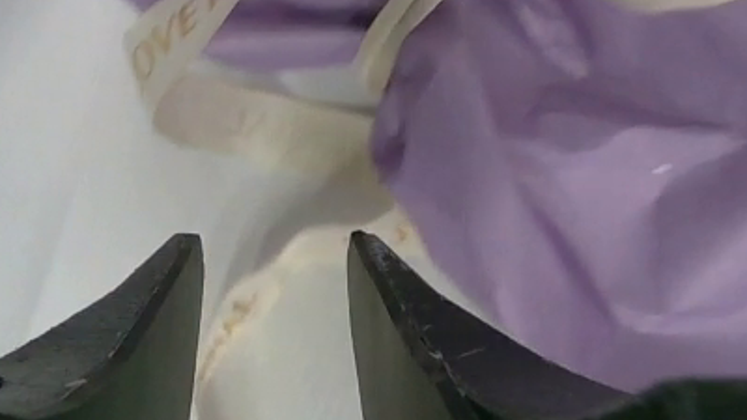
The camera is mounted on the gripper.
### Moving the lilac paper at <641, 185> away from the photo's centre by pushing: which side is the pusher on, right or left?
left

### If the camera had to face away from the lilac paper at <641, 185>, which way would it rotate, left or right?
left

